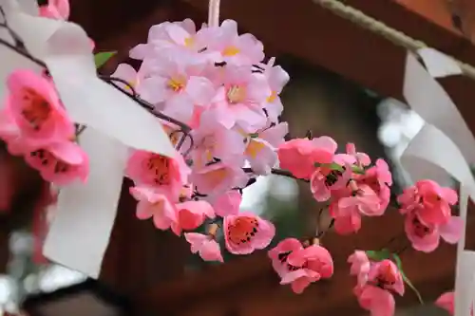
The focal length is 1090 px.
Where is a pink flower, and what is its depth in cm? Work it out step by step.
Position in the image: (177, 87)
Endpoints: (146, 76), (210, 100)
Apparent size = sqrt((210 - 146)^2 + (100 - 76)^2) = 68 px
Real size: about 3.7 cm
Depth = focal length * real size / apparent size = 1090 * 3.7 / 68 = 59.3 cm
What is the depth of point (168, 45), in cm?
60.7
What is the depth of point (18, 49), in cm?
54.2
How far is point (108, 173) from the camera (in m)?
0.56
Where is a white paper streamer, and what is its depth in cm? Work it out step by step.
Position in the image: (87, 206)
Endpoints: (70, 267), (108, 138)
Apparent size = sqrt((108 - 70)^2 + (267 - 138)^2) = 134 px
Real size: about 6.7 cm
Depth = focal length * real size / apparent size = 1090 * 6.7 / 134 = 54.5 cm
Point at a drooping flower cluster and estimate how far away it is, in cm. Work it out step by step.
Position in the image: (339, 179)
Endpoints: (285, 142), (385, 210)
Apparent size = sqrt((385 - 285)^2 + (210 - 142)^2) = 121 px
Real size: about 7.9 cm
Depth = focal length * real size / apparent size = 1090 * 7.9 / 121 = 71.2 cm
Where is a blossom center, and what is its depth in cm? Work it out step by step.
Position in the image: (35, 109)
Endpoints: (28, 88), (39, 129)
Apparent size = sqrt((39 - 28)^2 + (129 - 88)^2) = 42 px
Real size: about 2.0 cm
Depth = focal length * real size / apparent size = 1090 * 2.0 / 42 = 51.9 cm
